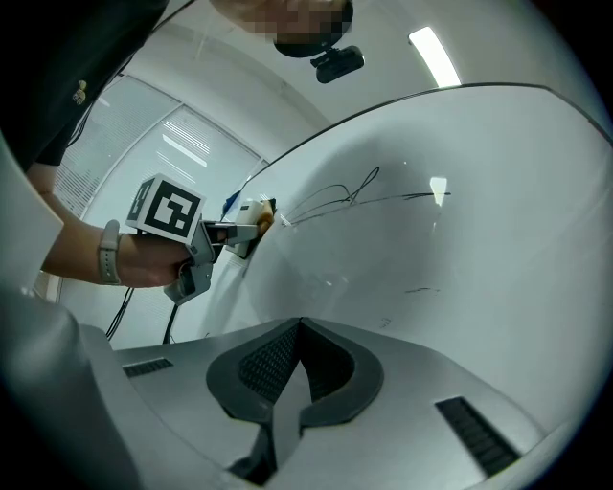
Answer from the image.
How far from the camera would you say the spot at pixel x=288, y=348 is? 83 millimetres
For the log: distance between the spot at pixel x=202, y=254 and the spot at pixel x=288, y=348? 156 millimetres
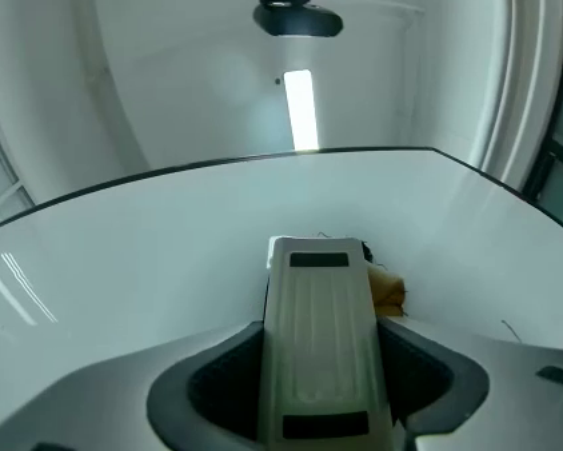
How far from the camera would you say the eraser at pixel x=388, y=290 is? 98 millimetres
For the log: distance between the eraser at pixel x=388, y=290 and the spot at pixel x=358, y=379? 50 millimetres
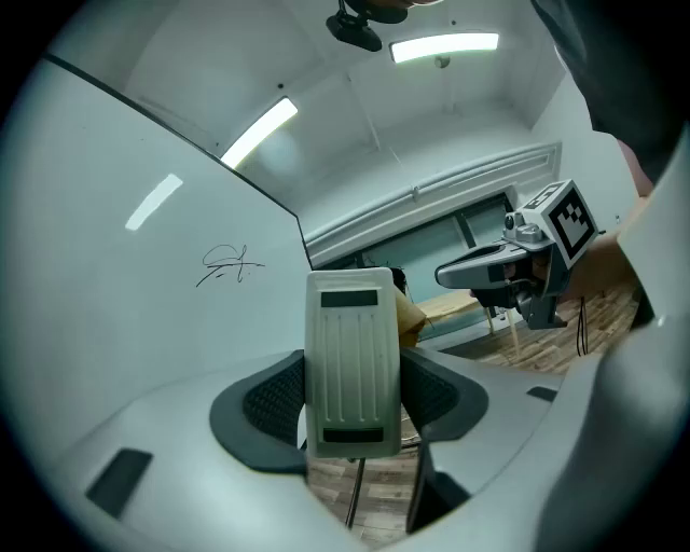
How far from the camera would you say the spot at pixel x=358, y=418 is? 68 millimetres
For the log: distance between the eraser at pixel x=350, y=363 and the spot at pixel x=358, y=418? 31 millimetres
